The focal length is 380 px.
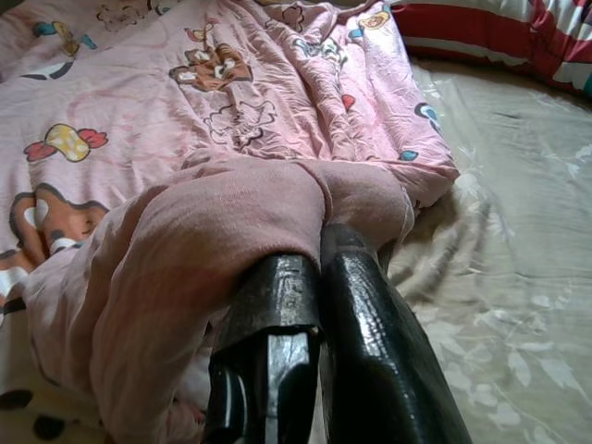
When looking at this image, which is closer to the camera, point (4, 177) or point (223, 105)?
point (4, 177)

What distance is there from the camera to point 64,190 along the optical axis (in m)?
0.45

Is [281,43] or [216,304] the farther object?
[281,43]

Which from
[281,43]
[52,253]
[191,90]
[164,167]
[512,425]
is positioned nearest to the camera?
[512,425]

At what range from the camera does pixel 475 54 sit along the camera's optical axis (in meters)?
0.90

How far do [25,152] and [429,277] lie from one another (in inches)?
21.31

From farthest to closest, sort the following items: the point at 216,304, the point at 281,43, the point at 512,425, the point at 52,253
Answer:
the point at 281,43
the point at 52,253
the point at 512,425
the point at 216,304

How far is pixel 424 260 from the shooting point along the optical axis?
0.46 m

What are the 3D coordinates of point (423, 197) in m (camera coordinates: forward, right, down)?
(0.491, 0.172, -0.029)

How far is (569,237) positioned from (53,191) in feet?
2.28

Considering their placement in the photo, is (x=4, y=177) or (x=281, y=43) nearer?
(x=4, y=177)

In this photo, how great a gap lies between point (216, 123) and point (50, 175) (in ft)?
0.83

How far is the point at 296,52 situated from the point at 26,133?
538mm

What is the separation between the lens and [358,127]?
0.63 meters

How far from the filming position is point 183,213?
0.08 metres

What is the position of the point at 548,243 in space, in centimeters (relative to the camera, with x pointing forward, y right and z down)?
(50.9, 35.3, 3.3)

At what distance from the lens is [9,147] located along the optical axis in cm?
47.8

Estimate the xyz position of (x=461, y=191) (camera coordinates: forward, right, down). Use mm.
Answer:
(556, 253, -42)

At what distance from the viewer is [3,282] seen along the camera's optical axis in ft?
1.18

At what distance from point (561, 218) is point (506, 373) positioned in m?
0.31

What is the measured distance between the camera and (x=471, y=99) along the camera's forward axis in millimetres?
807

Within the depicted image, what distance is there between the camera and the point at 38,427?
0.24 meters

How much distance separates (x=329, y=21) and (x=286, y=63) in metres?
0.28
